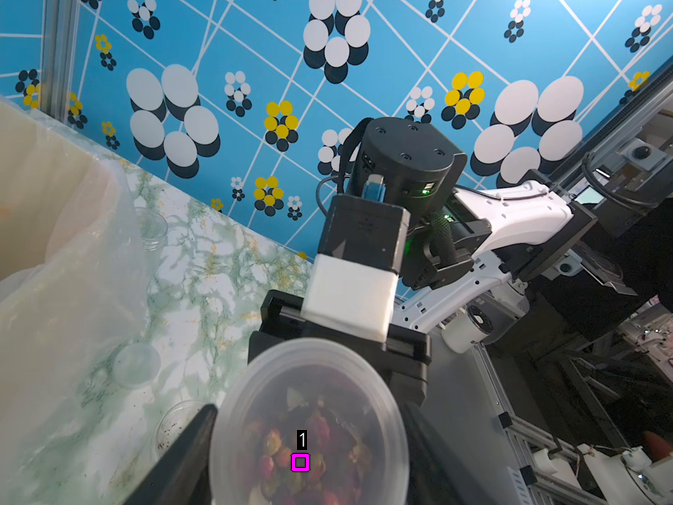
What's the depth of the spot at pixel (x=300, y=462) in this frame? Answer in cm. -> The depth is 8.0 cm.
